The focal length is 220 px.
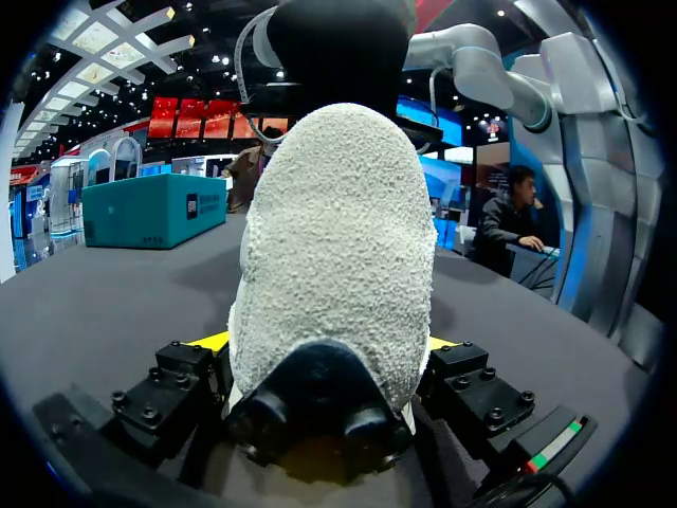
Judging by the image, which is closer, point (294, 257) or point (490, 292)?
point (294, 257)

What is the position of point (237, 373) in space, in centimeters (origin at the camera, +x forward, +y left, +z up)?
(6.2, 3.1, -3.9)

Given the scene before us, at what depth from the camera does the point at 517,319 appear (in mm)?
180

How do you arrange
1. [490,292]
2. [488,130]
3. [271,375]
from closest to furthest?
[271,375], [490,292], [488,130]

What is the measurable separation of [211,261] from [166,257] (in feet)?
0.296

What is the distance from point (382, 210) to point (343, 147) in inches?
0.92

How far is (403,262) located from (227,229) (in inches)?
23.18

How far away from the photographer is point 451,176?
7.619 ft

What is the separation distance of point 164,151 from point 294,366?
6.008 meters

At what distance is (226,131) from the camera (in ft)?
13.984

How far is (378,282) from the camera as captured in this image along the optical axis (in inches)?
2.40

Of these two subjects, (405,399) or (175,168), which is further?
(175,168)

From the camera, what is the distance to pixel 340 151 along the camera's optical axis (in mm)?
65

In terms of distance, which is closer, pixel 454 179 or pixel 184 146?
pixel 454 179

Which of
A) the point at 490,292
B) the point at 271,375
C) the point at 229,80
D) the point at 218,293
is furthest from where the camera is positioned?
the point at 229,80

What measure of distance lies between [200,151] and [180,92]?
1889mm

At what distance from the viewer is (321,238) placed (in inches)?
2.46

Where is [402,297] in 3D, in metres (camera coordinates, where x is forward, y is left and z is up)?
(0.062, -0.020, -0.013)

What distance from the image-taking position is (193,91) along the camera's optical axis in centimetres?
359.5

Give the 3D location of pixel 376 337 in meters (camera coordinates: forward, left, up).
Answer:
(0.059, -0.012, -0.023)

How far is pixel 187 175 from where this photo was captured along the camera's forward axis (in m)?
0.374

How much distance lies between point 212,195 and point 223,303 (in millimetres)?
451

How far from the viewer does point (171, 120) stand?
11.983 feet
